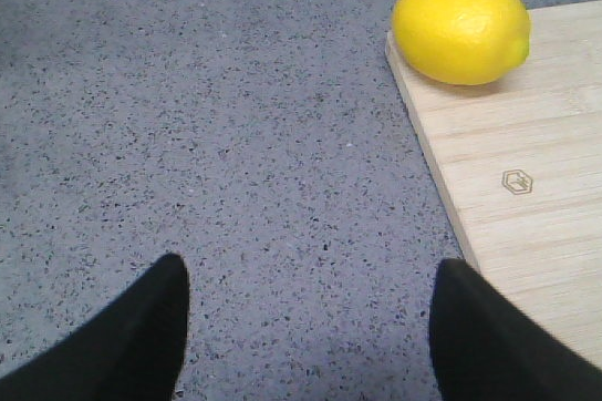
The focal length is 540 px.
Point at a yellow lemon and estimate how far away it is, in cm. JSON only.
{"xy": [459, 22], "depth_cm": 30.7}
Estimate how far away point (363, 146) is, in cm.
34.8
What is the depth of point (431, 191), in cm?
32.9
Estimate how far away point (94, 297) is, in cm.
29.1
